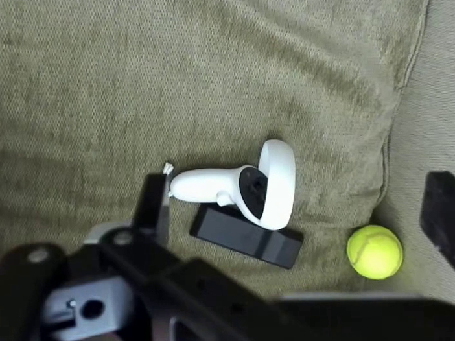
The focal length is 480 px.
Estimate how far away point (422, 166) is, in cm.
53.3
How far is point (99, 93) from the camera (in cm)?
49.2
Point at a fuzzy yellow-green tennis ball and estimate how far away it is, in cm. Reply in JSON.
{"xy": [374, 246], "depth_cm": 54.9}
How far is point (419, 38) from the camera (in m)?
0.532
